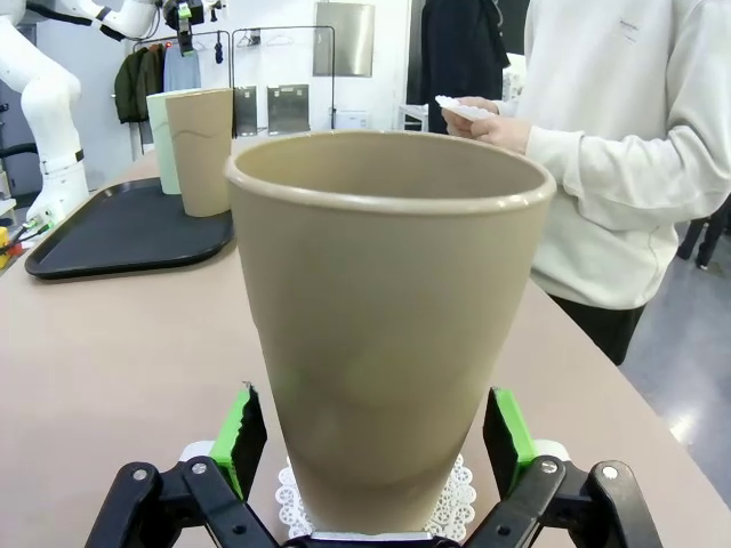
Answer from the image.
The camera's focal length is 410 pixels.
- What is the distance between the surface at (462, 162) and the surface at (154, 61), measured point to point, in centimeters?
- 420.3cm.
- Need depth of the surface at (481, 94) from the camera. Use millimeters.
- 2023mm.
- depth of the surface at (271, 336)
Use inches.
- 3.7in.
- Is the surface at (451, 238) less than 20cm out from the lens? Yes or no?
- Yes.
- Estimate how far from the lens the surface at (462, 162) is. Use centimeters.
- 13.5cm.
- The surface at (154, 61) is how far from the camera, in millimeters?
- 3144mm.
